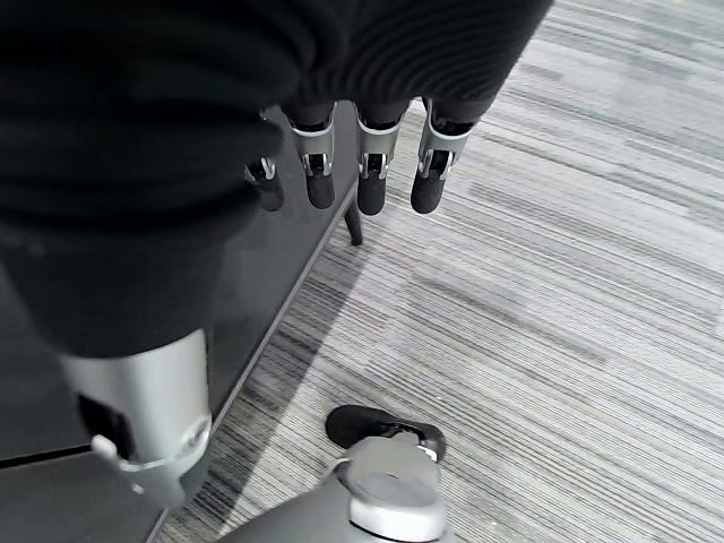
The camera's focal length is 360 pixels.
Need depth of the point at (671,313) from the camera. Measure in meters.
About 0.573 m from the camera.
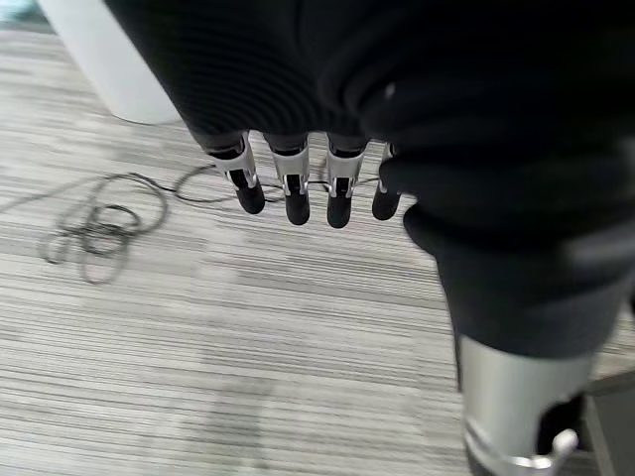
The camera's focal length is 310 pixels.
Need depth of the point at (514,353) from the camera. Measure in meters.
About 0.066 m from the camera.
